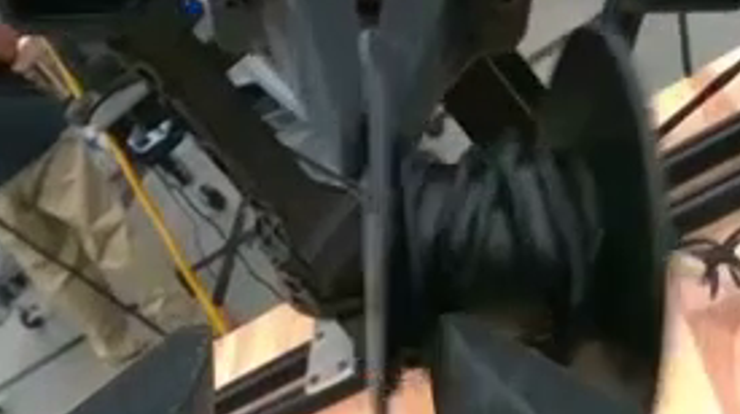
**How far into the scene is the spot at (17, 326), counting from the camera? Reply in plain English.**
The camera is 151.0 in from the spot at (17, 326).

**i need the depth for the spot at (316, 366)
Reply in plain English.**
Roughly 30.1 in.

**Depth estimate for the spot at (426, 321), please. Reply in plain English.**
Its depth is about 4.7 in.

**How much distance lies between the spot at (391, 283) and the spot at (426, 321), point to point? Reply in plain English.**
Looks like 0.3 in.

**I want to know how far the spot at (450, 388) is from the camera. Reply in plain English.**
Around 4.1 in.

